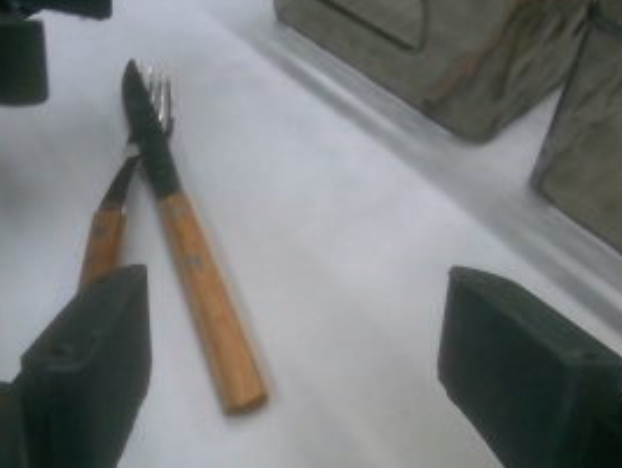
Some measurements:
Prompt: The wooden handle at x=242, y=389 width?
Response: Around 1.5 cm.

